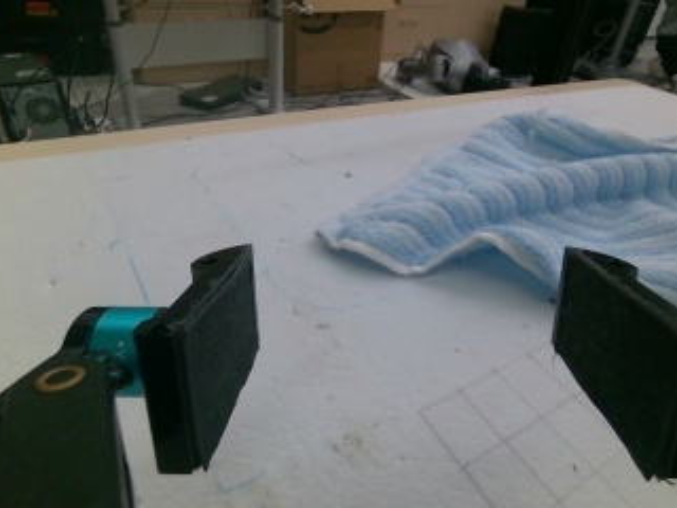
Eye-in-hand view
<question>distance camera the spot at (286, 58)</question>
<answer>About 2.29 m</answer>
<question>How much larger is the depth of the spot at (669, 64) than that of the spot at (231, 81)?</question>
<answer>About 0.52 m</answer>
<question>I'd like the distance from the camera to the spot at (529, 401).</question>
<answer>About 0.17 m</answer>
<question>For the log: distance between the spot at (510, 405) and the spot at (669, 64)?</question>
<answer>About 3.56 m</answer>
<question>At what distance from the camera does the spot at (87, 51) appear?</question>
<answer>About 2.17 m</answer>
